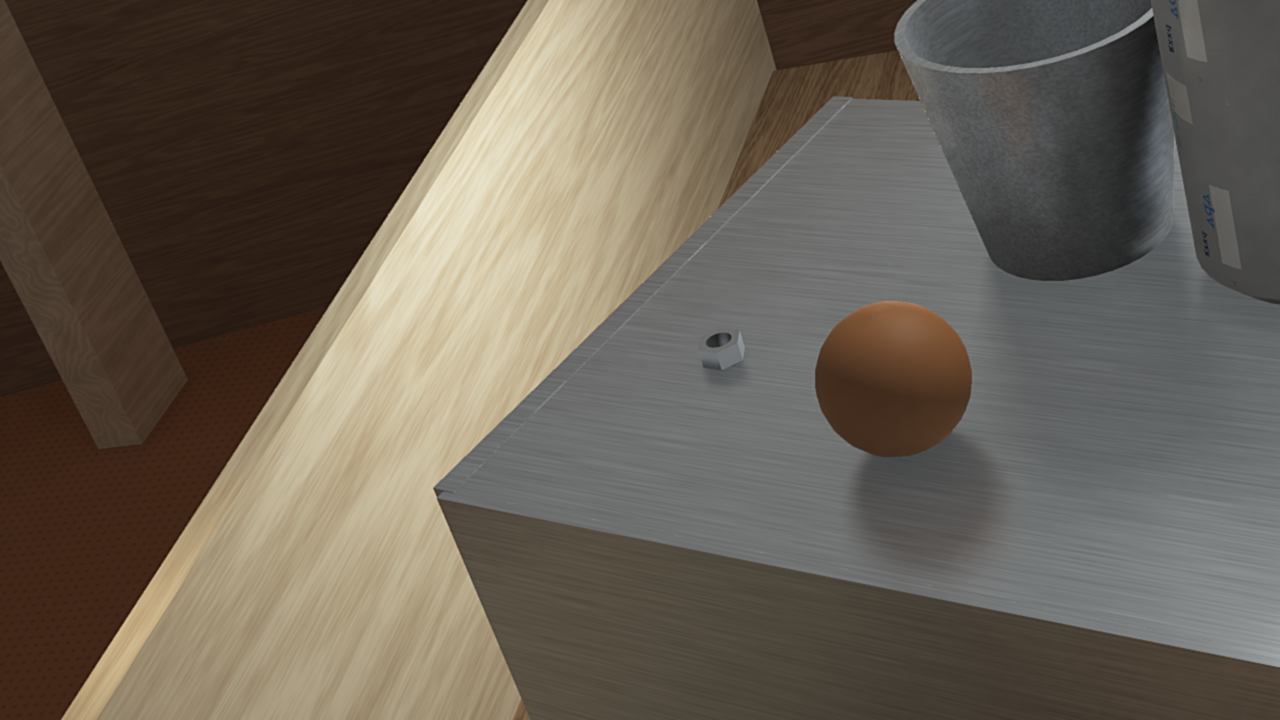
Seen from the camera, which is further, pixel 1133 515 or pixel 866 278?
pixel 866 278

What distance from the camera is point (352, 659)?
3.834 feet

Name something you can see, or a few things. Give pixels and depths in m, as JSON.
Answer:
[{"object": "nut", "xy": [721, 348], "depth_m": 0.635}, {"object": "ball", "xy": [893, 379], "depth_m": 0.545}]

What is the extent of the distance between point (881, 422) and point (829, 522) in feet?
0.10

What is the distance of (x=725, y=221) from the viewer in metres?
0.72

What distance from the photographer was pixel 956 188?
0.69 metres

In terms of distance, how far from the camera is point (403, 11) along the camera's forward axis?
11.102 ft

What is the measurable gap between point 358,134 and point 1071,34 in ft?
9.61

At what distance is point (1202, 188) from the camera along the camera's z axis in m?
0.57

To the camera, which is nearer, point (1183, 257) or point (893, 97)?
point (1183, 257)

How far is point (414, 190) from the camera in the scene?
133.4 centimetres

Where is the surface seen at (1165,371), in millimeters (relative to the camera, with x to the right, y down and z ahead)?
(145, 3, 569)

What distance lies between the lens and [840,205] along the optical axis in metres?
0.70

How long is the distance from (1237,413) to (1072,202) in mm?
90

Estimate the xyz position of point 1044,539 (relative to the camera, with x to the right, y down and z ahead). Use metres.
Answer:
(0.103, 0.046, 0.524)

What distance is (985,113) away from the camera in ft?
1.93

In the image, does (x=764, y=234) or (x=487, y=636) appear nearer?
(x=764, y=234)

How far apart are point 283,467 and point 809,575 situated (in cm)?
62.7
